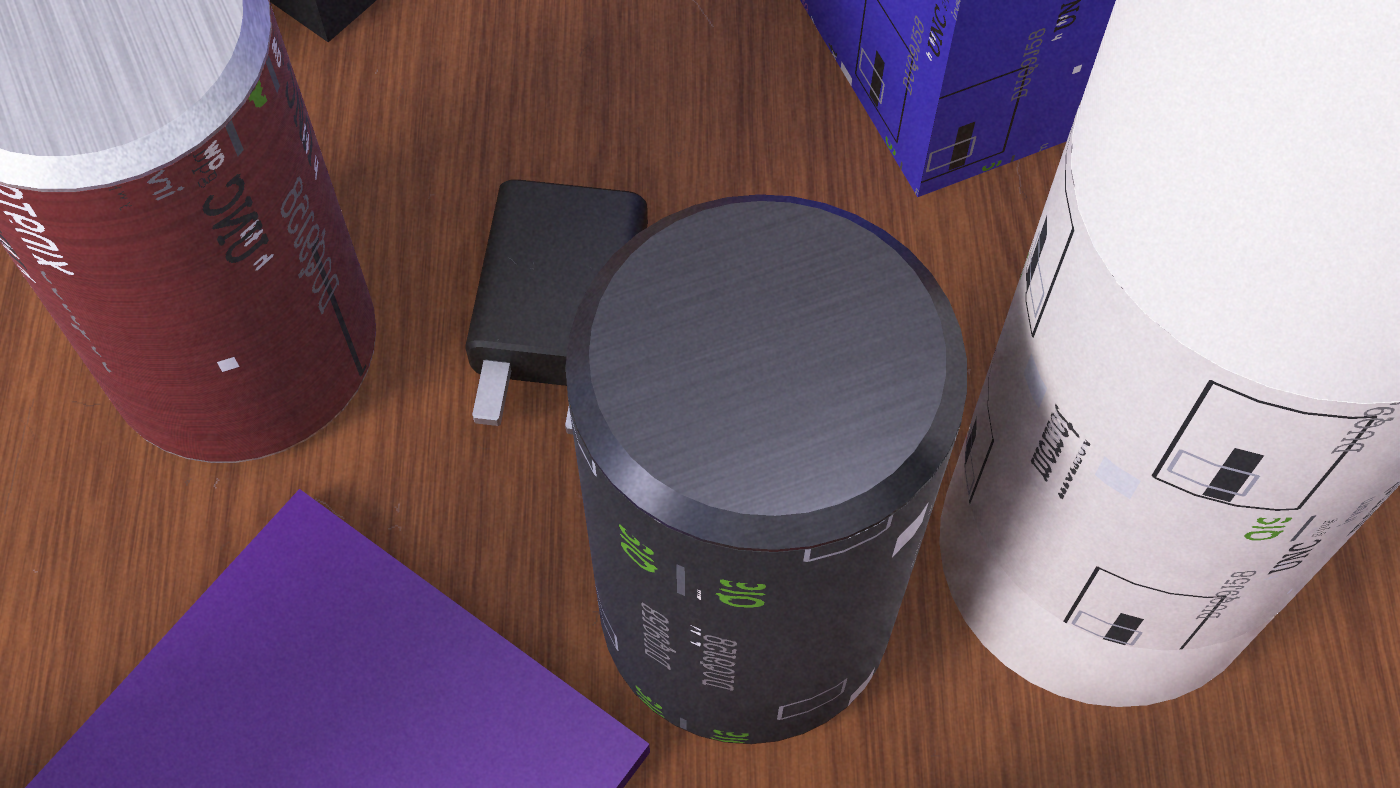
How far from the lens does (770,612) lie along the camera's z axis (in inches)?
11.10

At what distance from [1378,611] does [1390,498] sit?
0.03 meters

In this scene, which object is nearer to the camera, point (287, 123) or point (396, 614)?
point (287, 123)

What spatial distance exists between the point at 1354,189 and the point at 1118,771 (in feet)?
0.64

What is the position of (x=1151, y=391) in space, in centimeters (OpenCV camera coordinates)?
(6.9, 0.0, 25.1)

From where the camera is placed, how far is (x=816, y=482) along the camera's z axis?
0.843 feet

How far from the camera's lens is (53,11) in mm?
299

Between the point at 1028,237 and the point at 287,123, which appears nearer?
the point at 287,123

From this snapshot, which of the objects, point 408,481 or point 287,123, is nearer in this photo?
point 287,123

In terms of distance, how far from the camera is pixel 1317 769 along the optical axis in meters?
0.36

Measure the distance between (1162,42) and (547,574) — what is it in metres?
0.21

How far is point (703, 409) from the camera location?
263mm

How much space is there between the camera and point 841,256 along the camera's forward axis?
27.6 cm

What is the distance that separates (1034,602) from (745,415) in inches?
4.05

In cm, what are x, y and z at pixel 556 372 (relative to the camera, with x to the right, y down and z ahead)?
(-3.4, -0.5, 39.5)

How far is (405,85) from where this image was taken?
44.3 centimetres

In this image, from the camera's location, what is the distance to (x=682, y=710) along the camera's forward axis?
1.135 ft
